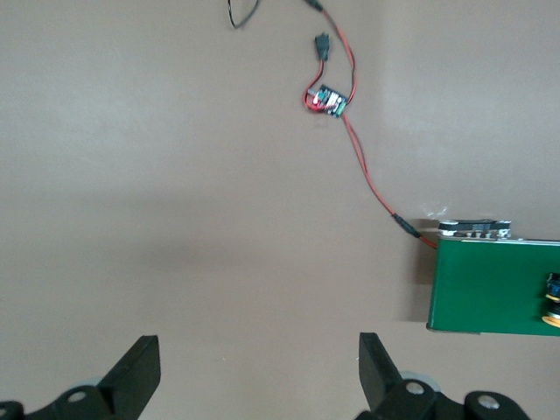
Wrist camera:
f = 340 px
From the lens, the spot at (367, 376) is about 13.8 centimeters away.
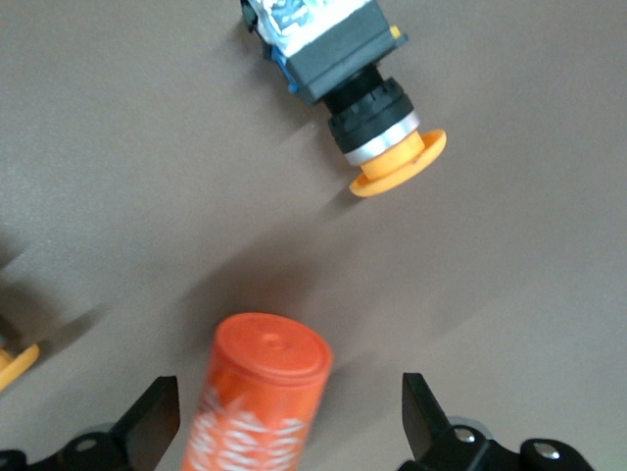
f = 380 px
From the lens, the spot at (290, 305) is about 16.7 centimeters away.
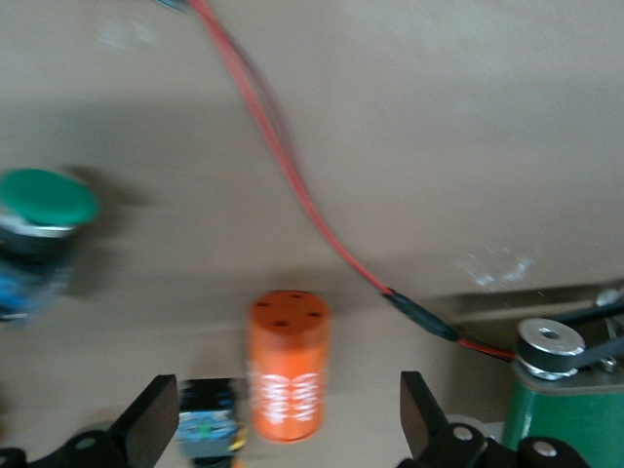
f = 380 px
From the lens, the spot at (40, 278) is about 18.9 centimeters away.
